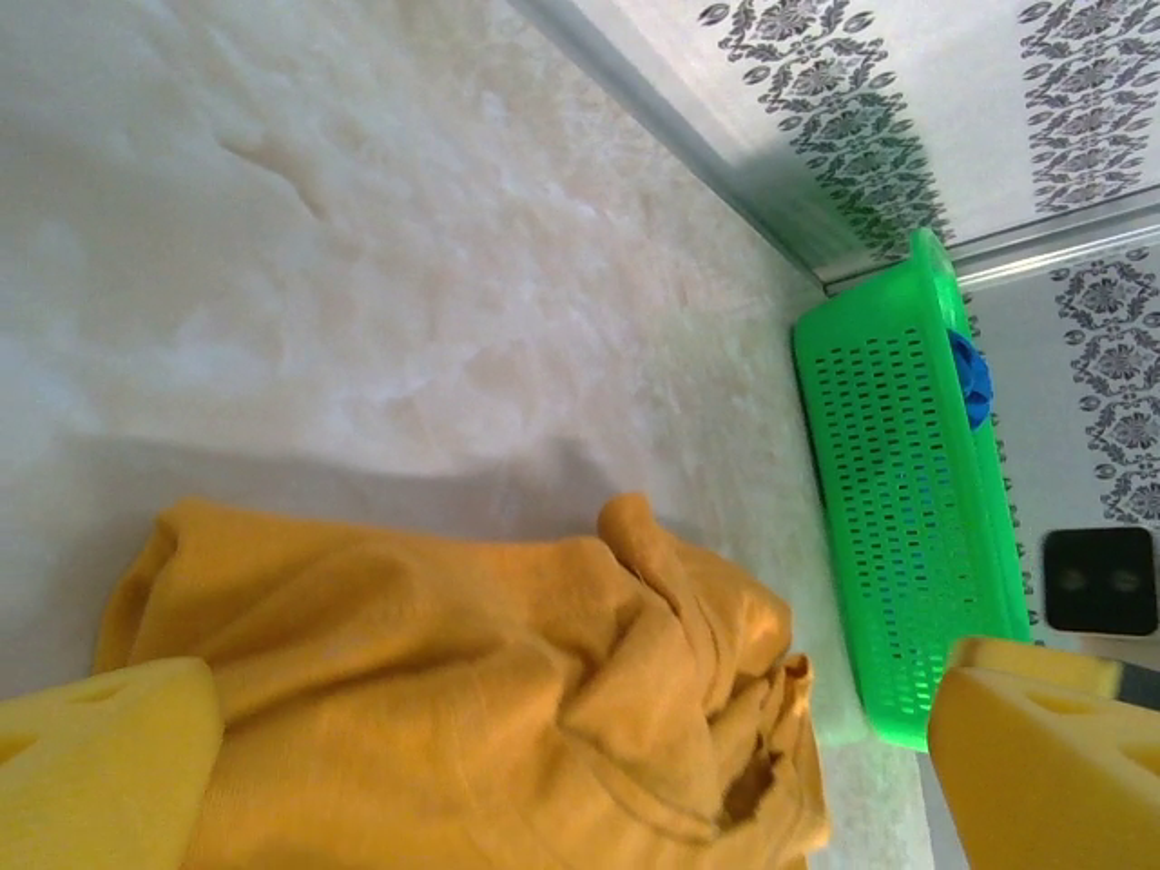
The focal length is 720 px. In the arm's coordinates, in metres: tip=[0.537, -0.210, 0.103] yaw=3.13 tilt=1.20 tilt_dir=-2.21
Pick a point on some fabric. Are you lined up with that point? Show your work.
Fabric: pixel (577, 702)
Where the gripper would land if it went straight down: (340, 707)
Gap right in the picture ≈ 0.058 m
Gap up in the picture ≈ 0.004 m
Picture right, in the arm's axes = (cos(yaw), sin(yaw)) = (cos(3.13), sin(3.13)) = (-1.000, 0.012)
Picture up, in the arm's axes = (-sin(yaw), cos(yaw)) = (-0.012, -1.000)
Move = gap right × picture right + gap up × picture up = 0.058 × (-1.000, 0.012) + 0.004 × (-0.012, -1.000) = (-0.058, -0.003) m
Target = tip + move = (0.537, -0.210) + (-0.058, -0.003) = (0.479, -0.213) m
Distance to move = √((-0.058)² + (-0.003)²) = 0.058 m
Lined up (within 0.02 m)? 0.058 ≥ 0.02, so no
